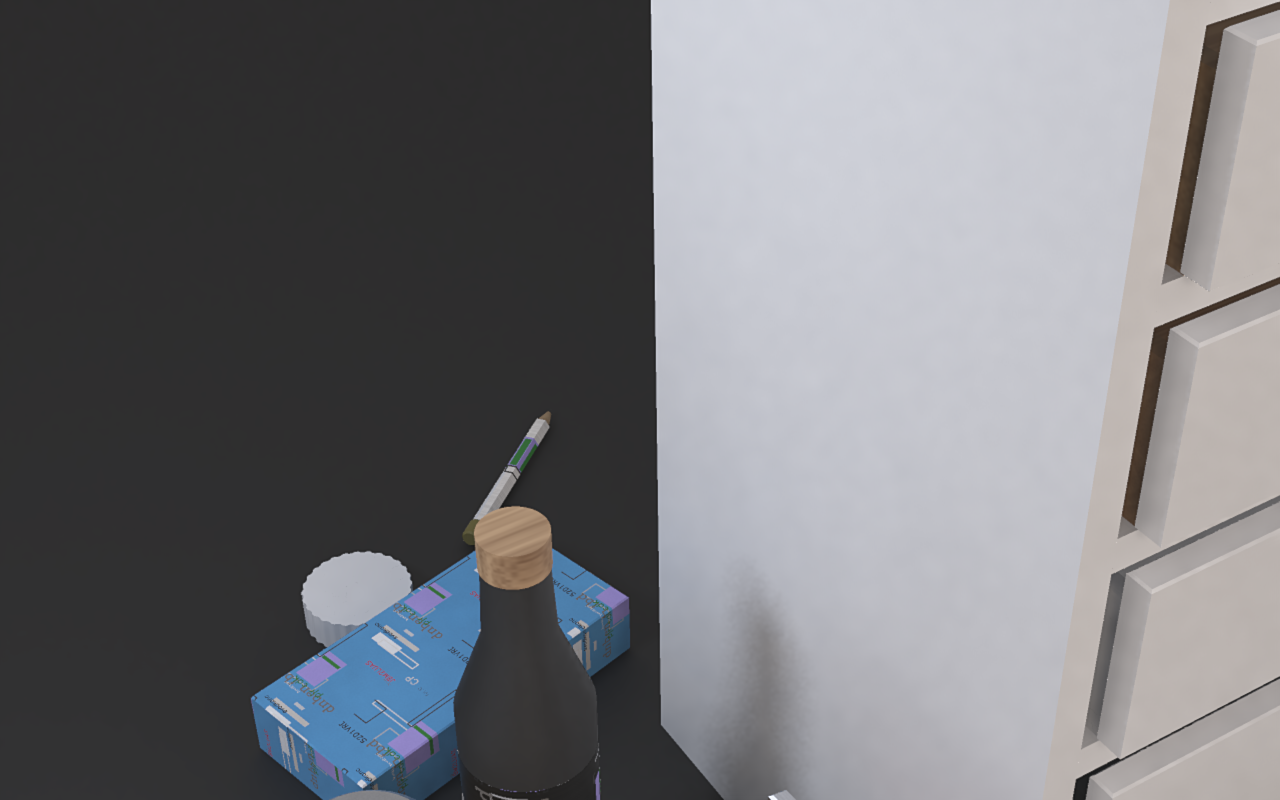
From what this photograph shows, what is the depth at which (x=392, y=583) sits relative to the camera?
3.437 ft

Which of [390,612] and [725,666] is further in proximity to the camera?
[390,612]

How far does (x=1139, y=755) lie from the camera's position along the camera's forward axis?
0.706 m

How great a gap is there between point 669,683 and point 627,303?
1.291 ft

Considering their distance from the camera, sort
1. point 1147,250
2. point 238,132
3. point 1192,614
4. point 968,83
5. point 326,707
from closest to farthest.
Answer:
1. point 1147,250
2. point 968,83
3. point 1192,614
4. point 326,707
5. point 238,132

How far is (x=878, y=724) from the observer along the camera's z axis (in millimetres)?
779

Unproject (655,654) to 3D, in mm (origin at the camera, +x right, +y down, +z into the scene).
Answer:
(8, 135, 1028)

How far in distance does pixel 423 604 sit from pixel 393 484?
0.153 metres

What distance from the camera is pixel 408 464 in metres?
1.161

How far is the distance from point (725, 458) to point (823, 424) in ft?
0.300

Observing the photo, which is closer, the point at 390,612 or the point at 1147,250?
the point at 1147,250

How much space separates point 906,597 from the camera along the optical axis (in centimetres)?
72.6

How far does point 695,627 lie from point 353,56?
2.716ft

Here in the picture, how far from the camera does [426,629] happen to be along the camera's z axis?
3.256 ft

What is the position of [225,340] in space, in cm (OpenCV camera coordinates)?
(-27.1, -3.9, 126.8)

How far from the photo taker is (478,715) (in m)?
0.790

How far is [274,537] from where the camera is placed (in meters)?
1.109
